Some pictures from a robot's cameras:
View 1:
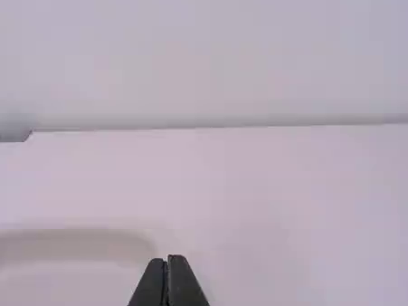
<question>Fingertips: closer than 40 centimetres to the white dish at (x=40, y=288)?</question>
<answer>Yes</answer>
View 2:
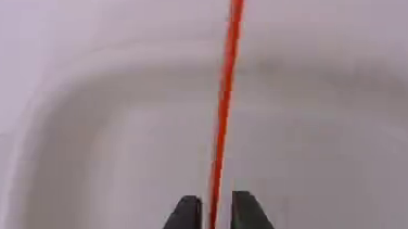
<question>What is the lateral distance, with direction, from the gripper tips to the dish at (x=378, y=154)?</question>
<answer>7.0 centimetres right</answer>
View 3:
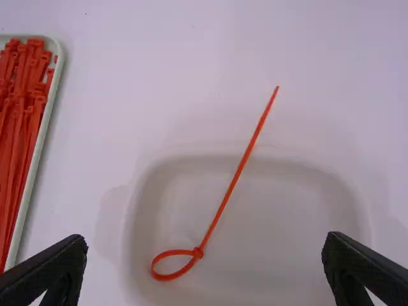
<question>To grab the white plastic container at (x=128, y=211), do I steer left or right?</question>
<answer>Left</answer>
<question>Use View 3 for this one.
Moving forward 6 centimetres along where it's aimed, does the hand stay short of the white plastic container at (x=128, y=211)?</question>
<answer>Yes</answer>
